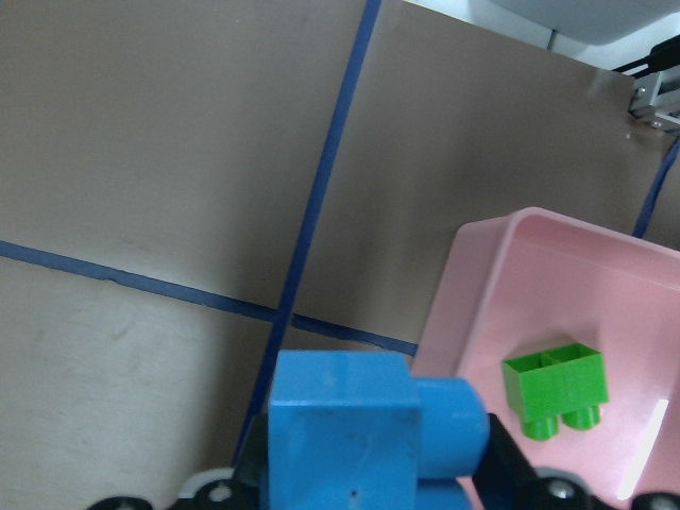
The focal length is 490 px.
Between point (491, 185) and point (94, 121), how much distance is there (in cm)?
28.2

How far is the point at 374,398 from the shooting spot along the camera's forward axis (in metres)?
0.122

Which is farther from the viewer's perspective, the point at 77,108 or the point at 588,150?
the point at 588,150

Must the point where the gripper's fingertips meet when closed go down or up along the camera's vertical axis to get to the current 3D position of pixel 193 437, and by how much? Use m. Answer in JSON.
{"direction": "down", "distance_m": 0.074}

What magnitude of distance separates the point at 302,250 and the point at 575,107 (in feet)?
0.746

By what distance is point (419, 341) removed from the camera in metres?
0.370

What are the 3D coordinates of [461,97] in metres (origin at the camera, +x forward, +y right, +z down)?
(0.355, 0.086, -0.115)

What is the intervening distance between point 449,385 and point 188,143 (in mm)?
265

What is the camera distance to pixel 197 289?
34.9cm

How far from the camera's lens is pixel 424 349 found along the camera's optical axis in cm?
35.2

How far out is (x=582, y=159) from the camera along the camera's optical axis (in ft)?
1.210

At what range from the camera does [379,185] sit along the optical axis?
1.167 ft

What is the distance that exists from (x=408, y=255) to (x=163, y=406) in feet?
0.684

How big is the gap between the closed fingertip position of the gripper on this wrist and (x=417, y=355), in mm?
211

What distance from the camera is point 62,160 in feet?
1.089

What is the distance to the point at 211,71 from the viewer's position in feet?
1.105

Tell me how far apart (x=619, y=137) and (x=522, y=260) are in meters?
0.119

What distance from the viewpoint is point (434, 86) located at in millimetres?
353

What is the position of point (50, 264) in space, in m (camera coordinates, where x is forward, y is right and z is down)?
(0.337, -0.200, 0.005)

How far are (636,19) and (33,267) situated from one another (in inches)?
18.68

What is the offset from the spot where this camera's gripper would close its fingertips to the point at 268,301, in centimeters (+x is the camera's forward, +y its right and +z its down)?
(19.5, -6.6, -2.6)

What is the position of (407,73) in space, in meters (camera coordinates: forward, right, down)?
(0.350, 0.046, -0.130)

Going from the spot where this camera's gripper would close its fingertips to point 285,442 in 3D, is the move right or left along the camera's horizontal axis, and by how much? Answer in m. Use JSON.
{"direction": "left", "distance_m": 0.026}
